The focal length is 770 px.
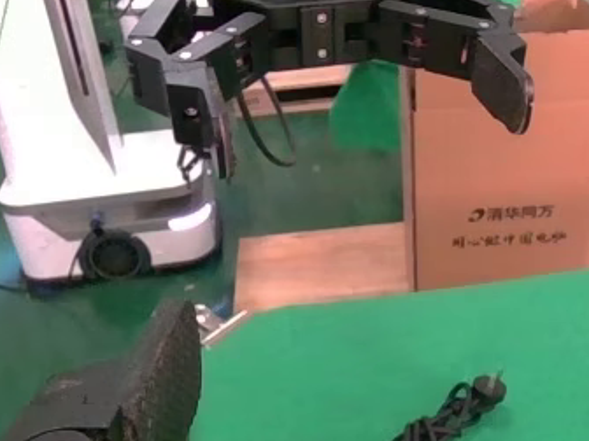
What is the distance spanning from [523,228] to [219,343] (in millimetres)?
866

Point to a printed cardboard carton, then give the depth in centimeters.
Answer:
[510,153], 146.3 centimeters

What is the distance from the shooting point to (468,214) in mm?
1555

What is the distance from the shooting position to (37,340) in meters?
2.253

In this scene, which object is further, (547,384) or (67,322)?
(67,322)

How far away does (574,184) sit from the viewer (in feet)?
4.887

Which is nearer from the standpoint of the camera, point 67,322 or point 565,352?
point 565,352

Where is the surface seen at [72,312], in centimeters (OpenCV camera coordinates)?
(-64.5, 27.7, 235.4)

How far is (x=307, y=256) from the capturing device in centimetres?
229.8

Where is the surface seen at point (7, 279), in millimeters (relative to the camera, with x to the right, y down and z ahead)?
(-896, 193, 2558)

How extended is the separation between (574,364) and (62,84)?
1.644 meters

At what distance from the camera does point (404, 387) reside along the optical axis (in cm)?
80.6

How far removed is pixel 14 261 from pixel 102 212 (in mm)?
543

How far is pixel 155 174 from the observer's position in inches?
88.84

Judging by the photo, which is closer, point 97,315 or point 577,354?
point 577,354

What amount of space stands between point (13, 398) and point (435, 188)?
1253mm

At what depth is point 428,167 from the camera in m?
1.501

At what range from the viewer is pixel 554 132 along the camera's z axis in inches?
56.19
